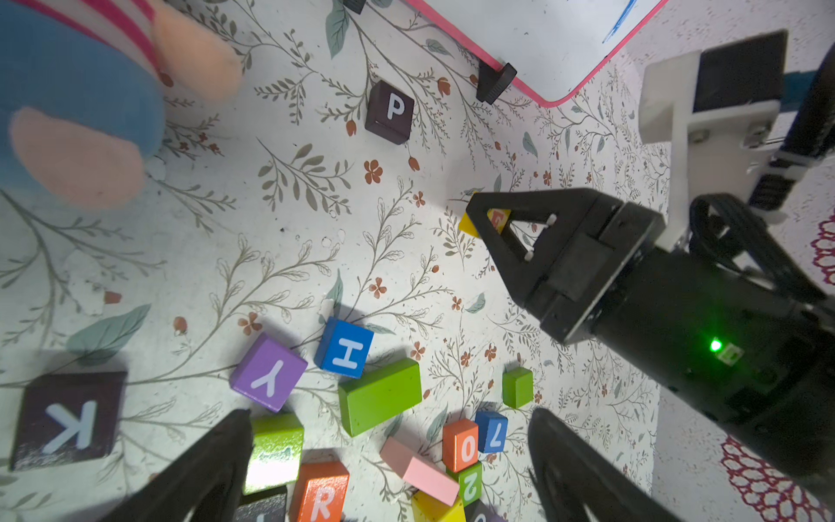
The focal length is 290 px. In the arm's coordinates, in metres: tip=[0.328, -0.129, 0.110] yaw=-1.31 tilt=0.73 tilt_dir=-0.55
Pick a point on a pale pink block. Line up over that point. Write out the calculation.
Pale pink block: pixel (413, 468)
Going straight down, the gripper lands at: (305, 346)
Offset right in the image ~ 0.063 m
Offset up in the image ~ -0.080 m
Image right, in the arm's axes = (cos(yaw), sin(yaw)) = (cos(-1.31), sin(-1.31)) = (0.258, -0.966)
Image up, in the arm's axes = (-sin(yaw), cos(yaw)) = (0.966, 0.258)
Move = offset right * image right + offset up * image up = 0.063 * (0.258, -0.966) + (-0.080) * (0.966, 0.258) = (-0.061, -0.081) m
Target = tip + move = (0.328, -0.129) + (-0.061, -0.081) = (0.267, -0.210) m
Length of the move = sqrt((-0.061)**2 + (-0.081)**2) = 0.101 m
Lined up to begin with (within 0.02 m)? 0.101 >= 0.02, so no
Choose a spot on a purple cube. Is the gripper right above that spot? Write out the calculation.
Purple cube: pixel (265, 377)
Going straight down, the gripper lands at: (305, 346)
Offset right in the image ~ -0.026 m
Offset up in the image ~ -0.009 m
Image right, in the arm's axes = (cos(yaw), sin(yaw)) = (cos(-1.31), sin(-1.31)) = (0.258, -0.966)
Image up, in the arm's axes = (-sin(yaw), cos(yaw)) = (0.966, 0.258)
Move = offset right * image right + offset up * image up = -0.026 * (0.258, -0.966) + (-0.009) * (0.966, 0.258) = (-0.015, 0.023) m
Target = tip + move = (0.328, -0.129) + (-0.015, 0.023) = (0.313, -0.106) m
Length of the move = sqrt((-0.015)**2 + 0.023**2) = 0.027 m
Lined up (within 0.02 m)? 0.027 >= 0.02, so no
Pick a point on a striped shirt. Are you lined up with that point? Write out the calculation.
Striped shirt: pixel (117, 22)
Going straight down, the gripper lands at: (305, 346)
Offset right in the image ~ -0.077 m
Offset up in the image ~ 0.122 m
Image right, in the arm's axes = (cos(yaw), sin(yaw)) = (cos(-1.31), sin(-1.31)) = (0.258, -0.966)
Image up, in the arm's axes = (-sin(yaw), cos(yaw)) = (0.966, 0.258)
Move = offset right * image right + offset up * image up = -0.077 * (0.258, -0.966) + 0.122 * (0.966, 0.258) = (0.098, 0.106) m
Target = tip + move = (0.328, -0.129) + (0.098, 0.106) = (0.426, -0.023) m
Length of the move = sqrt(0.098**2 + 0.106**2) = 0.144 m
Lined up (within 0.02 m)? 0.144 >= 0.02, so no
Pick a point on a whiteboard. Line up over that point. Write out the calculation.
Whiteboard: pixel (543, 35)
Going straight down, the gripper lands at: (305, 346)
Offset right in the image ~ 0.185 m
Offset up in the image ~ 0.228 m
Image right, in the arm's axes = (cos(yaw), sin(yaw)) = (cos(-1.31), sin(-1.31)) = (0.258, -0.966)
Image up, in the arm's axes = (-sin(yaw), cos(yaw)) = (0.966, 0.258)
Move = offset right * image right + offset up * image up = 0.185 * (0.258, -0.966) + 0.228 * (0.966, 0.258) = (0.268, -0.120) m
Target = tip + move = (0.328, -0.129) + (0.268, -0.120) = (0.596, -0.249) m
Length of the move = sqrt(0.268**2 + (-0.120)**2) = 0.294 m
Lined up to begin with (within 0.02 m)? 0.294 >= 0.02, so no
